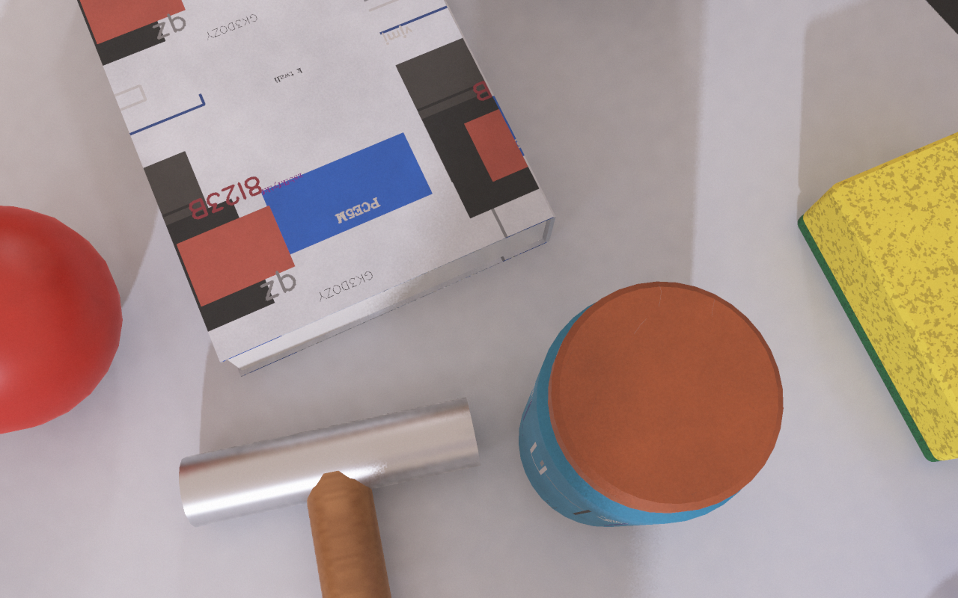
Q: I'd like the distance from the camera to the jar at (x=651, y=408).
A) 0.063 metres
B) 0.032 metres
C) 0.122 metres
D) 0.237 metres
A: D)
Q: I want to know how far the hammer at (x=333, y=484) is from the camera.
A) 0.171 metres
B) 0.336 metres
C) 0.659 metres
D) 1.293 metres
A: B)
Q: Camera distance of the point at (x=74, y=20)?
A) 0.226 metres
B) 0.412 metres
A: B)
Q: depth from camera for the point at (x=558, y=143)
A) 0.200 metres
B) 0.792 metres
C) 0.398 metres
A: C)
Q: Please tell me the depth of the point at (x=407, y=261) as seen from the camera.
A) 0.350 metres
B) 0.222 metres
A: A)
